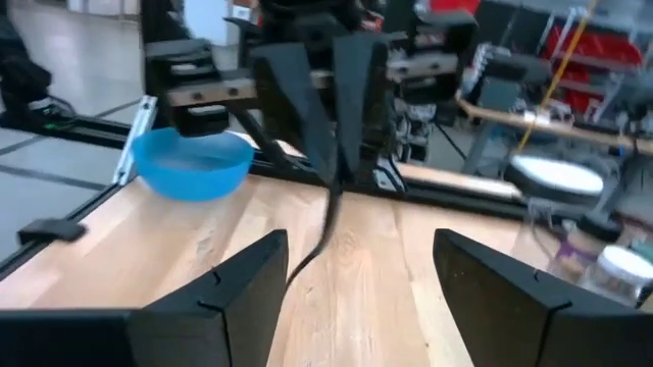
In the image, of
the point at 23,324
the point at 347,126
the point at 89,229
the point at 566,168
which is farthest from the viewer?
the point at 566,168

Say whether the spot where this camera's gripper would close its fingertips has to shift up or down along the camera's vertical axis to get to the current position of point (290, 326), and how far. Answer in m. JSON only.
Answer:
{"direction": "down", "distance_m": 0.123}

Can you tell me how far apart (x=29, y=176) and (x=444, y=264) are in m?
2.467

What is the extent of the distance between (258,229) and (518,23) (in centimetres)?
477.1

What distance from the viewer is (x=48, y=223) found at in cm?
37.8

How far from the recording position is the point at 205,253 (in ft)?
1.295

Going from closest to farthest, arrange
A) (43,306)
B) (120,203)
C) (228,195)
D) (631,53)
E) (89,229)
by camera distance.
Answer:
1. (43,306)
2. (89,229)
3. (120,203)
4. (228,195)
5. (631,53)

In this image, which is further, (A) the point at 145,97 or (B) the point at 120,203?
(A) the point at 145,97

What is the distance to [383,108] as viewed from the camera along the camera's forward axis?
8.10 inches

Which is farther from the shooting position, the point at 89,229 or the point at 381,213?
the point at 381,213

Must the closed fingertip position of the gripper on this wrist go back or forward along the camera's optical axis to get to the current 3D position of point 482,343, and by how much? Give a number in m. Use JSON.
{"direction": "back", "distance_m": 0.030}

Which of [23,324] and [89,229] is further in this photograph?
[89,229]

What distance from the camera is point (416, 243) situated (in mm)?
494

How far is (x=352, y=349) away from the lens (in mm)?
317

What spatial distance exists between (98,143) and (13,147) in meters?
2.229

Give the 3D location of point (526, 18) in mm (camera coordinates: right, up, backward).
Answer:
(2428, 2024, -3982)

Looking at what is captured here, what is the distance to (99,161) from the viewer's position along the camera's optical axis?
2.134 metres

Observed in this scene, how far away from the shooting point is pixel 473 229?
560 millimetres

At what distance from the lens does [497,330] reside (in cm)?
7.3

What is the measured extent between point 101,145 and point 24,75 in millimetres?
150

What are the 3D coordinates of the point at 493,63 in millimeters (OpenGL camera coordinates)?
(966, 707, -1914)

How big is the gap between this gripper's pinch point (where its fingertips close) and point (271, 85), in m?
0.104

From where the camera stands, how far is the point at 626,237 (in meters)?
0.395

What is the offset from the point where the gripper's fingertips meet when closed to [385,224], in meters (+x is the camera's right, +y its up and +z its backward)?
(0.080, -0.045, -0.414)

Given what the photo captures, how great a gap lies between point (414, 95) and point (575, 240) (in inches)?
13.64

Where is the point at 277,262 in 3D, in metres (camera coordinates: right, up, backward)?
(-0.014, -0.021, -0.089)

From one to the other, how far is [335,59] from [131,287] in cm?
30.9
